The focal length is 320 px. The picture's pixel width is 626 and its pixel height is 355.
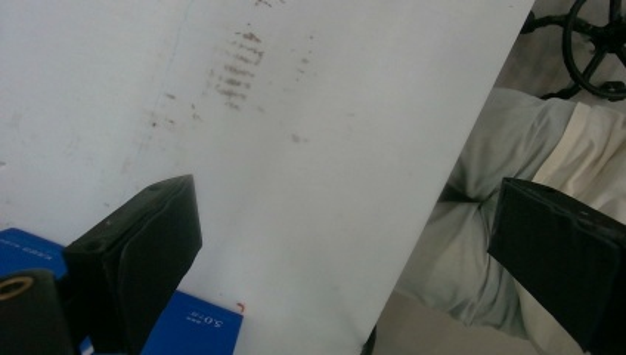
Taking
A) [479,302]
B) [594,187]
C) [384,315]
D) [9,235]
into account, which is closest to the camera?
[9,235]

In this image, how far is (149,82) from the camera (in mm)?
302

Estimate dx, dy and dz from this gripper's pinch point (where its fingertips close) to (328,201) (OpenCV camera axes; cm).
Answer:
(0.6, 1.7, 21.8)

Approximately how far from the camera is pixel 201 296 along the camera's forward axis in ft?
1.107

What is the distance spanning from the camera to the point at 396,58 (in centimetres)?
31.5

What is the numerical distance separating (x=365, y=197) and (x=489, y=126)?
0.845 ft

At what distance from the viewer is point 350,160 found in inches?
12.87

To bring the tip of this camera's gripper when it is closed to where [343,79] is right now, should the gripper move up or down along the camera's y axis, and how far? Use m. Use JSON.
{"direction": "up", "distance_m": 0.104}

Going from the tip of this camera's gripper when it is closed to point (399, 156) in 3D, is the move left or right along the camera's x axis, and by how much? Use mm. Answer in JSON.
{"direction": "right", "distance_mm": 79}

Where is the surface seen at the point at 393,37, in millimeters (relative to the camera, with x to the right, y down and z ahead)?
(78, -137, 312)

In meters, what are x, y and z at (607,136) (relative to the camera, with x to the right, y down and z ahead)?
(0.393, -0.055, 0.426)

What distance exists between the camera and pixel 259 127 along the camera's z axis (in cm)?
31.5

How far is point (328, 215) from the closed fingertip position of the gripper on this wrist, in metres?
0.223

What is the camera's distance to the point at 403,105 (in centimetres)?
32.2

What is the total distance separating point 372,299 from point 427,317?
87.6cm

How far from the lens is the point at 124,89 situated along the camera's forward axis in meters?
0.302

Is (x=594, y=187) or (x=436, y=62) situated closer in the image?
(x=436, y=62)

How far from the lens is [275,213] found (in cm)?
33.0

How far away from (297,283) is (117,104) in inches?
9.93

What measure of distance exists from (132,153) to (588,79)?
3.993 ft

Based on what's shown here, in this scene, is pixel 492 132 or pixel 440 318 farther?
pixel 440 318

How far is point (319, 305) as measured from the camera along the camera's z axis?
1.143 ft

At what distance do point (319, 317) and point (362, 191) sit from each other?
0.480 feet

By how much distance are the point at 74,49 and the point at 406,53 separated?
31.3cm

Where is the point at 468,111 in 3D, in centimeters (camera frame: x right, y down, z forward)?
(15.9, -6.8, 32.8)

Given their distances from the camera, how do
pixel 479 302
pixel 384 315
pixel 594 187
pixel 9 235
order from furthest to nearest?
pixel 384 315
pixel 479 302
pixel 594 187
pixel 9 235
